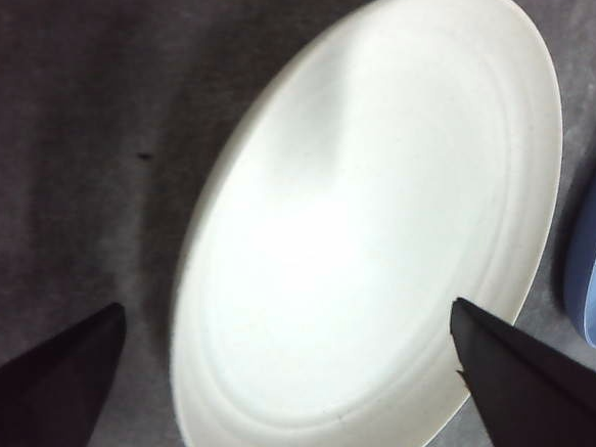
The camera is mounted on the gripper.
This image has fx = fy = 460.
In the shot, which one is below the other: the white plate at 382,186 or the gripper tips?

the gripper tips

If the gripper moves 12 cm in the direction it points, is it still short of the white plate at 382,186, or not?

nope

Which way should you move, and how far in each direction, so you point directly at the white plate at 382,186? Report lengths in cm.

right: 3.8 cm / up: 1.0 cm

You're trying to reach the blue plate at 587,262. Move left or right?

right

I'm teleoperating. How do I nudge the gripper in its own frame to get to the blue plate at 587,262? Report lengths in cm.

right: 19.6 cm / down: 7.5 cm / forward: 17.1 cm

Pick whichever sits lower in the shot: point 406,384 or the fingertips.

point 406,384

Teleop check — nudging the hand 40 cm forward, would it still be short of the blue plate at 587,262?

nope

